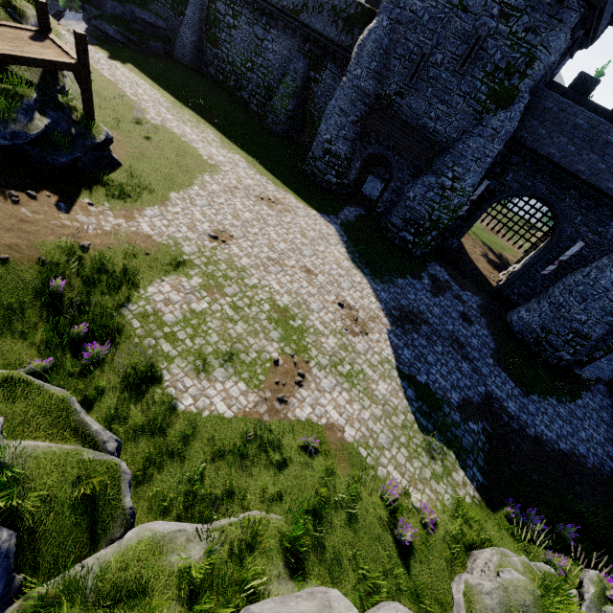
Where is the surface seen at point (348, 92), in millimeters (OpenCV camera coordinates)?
(2797, -14373, 20578)

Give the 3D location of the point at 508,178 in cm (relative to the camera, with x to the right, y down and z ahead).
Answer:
(1356, -860, 2061)

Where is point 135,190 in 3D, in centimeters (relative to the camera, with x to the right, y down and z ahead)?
(-830, -565, 1488)

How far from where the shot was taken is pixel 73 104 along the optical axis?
13.8 meters

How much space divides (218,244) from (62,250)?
5.91 metres

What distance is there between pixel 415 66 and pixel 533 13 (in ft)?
18.7

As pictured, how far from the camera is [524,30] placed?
50.0 feet

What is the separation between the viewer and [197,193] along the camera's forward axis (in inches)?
653

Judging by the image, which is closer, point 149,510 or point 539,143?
point 149,510

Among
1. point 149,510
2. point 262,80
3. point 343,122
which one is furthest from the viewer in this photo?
point 262,80

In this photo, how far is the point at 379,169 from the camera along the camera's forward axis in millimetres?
29953

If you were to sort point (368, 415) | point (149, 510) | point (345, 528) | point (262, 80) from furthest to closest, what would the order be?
1. point (262, 80)
2. point (368, 415)
3. point (345, 528)
4. point (149, 510)

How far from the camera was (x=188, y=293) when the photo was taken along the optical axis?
11.9 m

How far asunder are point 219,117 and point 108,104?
8.14 metres

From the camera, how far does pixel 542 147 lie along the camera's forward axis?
61.2 ft

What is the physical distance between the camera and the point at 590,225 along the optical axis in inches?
753

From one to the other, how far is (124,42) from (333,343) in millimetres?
35233

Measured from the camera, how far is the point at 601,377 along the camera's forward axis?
68.2 feet

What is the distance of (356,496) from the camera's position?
8977 mm

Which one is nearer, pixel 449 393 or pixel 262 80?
pixel 449 393

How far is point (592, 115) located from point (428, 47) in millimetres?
9801

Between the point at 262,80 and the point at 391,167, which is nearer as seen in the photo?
the point at 391,167

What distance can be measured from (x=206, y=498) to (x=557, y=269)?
2490 centimetres
